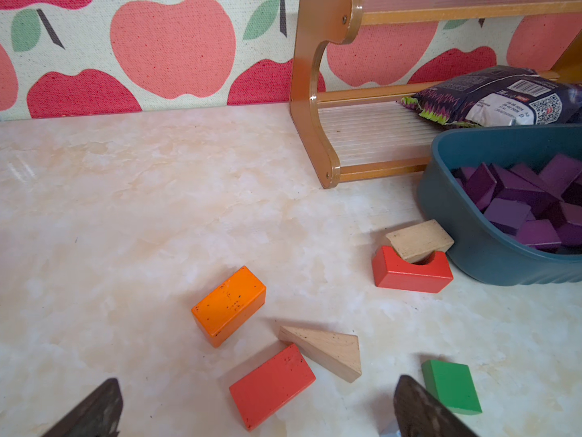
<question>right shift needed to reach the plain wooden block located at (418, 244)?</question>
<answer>yes</answer>
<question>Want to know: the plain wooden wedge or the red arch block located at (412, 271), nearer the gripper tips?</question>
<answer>The plain wooden wedge is the closer one.</answer>
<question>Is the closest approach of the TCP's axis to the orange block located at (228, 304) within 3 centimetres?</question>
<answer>no</answer>
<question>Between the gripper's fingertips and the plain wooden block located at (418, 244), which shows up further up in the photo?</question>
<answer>The plain wooden block located at (418, 244) is further up in the photo.</answer>
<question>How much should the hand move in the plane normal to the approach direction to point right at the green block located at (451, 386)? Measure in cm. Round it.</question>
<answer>To center the green block located at (451, 386) on the tool axis, the gripper moves 15 centimetres right and 10 centimetres down.</answer>
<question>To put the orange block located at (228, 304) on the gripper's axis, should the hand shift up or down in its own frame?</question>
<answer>In the gripper's frame, pointing straight at the orange block located at (228, 304) requires the gripper to move down.</answer>
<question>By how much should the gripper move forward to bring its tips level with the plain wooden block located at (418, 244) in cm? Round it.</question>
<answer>Approx. 16 centimetres.</answer>
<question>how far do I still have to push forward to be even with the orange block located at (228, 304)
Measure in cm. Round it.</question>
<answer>11 centimetres.</answer>
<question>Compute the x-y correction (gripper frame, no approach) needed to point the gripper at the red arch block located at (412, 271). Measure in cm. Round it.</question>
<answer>Move the gripper 14 centimetres right and 5 centimetres down.</answer>
